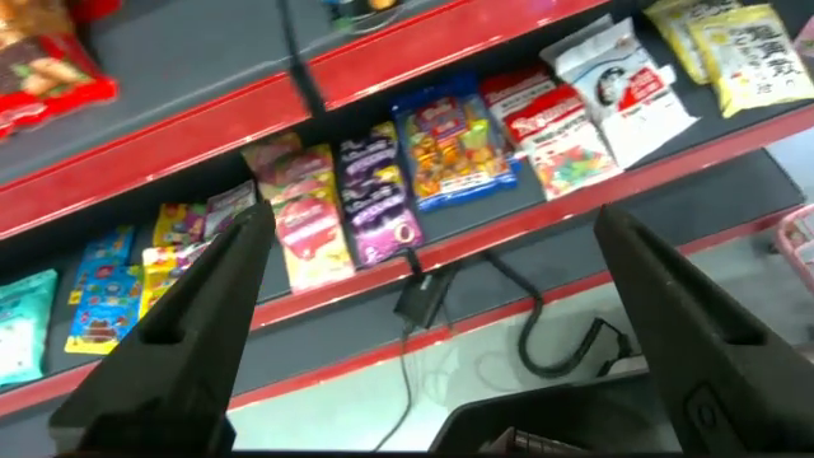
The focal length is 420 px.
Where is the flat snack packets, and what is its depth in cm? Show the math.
Position in the image: (382, 204)
Edges: (341, 204), (408, 186)
Apparent size = √((408 − 341)² + (204 − 186)²) = 69 px
Actual size ≈ 12.3 cm
Distance = focal length × actual size ÷ apparent size = 420 × 12.3 ÷ 69 = 74.9 cm
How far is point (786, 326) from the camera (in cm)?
96.5
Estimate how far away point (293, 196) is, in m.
0.736
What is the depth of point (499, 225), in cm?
68.0
